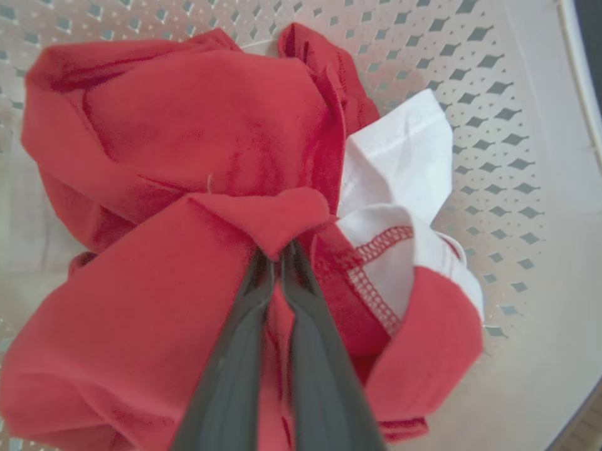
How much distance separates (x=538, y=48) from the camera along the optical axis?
125 millimetres

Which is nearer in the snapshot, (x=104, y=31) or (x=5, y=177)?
(x=104, y=31)

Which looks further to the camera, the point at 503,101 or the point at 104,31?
the point at 503,101

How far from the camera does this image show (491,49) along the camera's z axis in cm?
13.6

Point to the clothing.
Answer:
[175,124]

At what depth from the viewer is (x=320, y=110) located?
0.523ft

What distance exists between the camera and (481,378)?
14.6cm

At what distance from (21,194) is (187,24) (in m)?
0.114

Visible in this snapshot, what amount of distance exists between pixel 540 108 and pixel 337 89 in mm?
91

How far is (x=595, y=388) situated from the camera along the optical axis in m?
0.125

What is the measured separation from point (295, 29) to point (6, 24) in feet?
0.440

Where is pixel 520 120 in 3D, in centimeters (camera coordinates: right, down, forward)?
(10.0, -4.8, 14.4)

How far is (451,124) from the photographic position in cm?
17.0

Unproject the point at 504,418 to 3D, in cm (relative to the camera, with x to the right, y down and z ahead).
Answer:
(8.4, 8.0, 13.2)

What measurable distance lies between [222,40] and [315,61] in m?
0.050

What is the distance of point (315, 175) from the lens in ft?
0.518

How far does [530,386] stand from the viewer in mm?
135
